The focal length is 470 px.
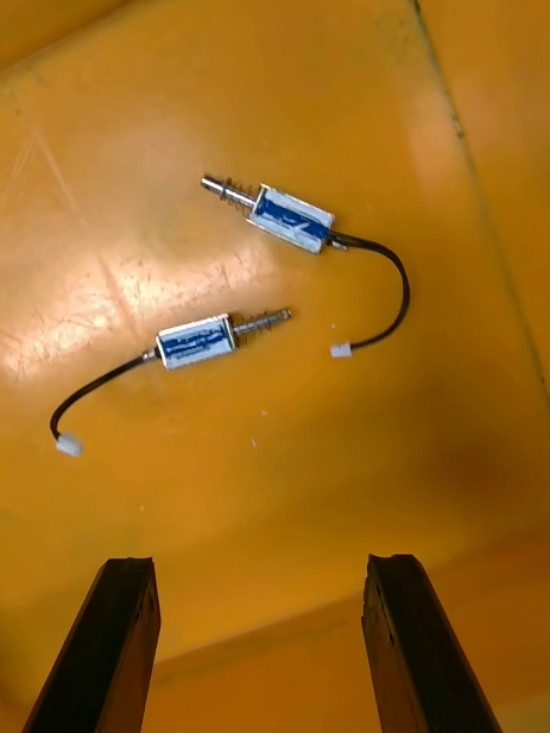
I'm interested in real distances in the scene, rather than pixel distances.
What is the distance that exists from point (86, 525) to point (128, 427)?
5.5 cm

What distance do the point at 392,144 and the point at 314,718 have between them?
0.22 m

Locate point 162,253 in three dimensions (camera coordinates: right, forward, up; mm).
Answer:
(-47, 193, 47)

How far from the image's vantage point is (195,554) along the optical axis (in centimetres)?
22.2

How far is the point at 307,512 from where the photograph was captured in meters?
0.22

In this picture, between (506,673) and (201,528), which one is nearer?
(506,673)

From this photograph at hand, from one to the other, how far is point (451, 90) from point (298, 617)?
239 millimetres

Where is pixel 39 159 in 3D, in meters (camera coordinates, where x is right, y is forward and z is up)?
(-0.097, 0.186, 0.085)

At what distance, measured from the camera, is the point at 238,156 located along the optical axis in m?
0.18

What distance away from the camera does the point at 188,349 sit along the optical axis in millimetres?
187

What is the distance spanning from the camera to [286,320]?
0.646 feet

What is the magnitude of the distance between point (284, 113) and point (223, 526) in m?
0.18

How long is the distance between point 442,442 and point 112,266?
0.530 feet

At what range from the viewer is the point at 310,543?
220 mm

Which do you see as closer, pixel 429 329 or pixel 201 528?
pixel 429 329

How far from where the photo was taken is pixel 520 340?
197mm

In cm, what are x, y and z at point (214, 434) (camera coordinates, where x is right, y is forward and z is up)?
(-2.7, 20.9, -3.0)

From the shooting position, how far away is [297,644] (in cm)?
21.6

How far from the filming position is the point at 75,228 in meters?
0.19

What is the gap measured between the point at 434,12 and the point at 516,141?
5.7 centimetres
